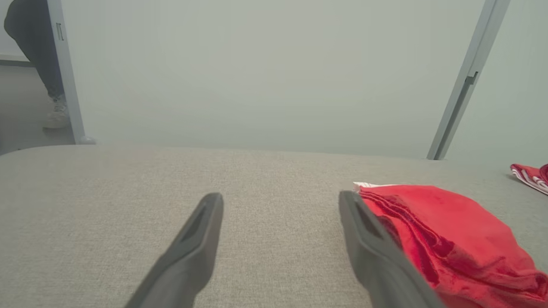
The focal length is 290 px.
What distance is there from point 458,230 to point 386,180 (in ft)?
0.666

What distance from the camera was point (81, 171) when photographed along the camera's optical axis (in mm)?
370

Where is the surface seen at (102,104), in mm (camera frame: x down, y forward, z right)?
(-117, 725, -410)

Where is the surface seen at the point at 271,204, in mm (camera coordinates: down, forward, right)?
(58, 335, -3)

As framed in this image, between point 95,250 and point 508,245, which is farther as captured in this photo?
point 95,250

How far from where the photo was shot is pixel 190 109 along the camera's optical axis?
74.8 centimetres

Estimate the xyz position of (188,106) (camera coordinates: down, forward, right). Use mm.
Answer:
(-116, 745, -211)

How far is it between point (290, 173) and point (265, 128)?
15.39 inches

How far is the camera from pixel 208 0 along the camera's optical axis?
0.653 meters

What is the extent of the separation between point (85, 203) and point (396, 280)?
33.4cm

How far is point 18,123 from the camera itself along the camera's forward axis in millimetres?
1525

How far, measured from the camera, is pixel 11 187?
330 mm

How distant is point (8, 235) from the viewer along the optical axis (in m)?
0.260

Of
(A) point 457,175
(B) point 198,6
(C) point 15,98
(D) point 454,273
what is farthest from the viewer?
(C) point 15,98

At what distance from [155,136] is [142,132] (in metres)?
0.032

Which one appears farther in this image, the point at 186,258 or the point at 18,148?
the point at 18,148

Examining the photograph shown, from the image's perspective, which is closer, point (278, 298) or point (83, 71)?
point (278, 298)

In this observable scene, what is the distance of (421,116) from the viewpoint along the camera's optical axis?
0.819 m

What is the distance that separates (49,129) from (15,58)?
4.277ft

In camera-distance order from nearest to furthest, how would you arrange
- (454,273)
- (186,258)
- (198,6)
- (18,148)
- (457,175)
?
(186,258), (454,273), (457,175), (198,6), (18,148)

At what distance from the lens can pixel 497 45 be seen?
2.507 ft

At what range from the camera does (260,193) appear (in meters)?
0.354

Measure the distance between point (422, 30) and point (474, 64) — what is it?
0.196 metres
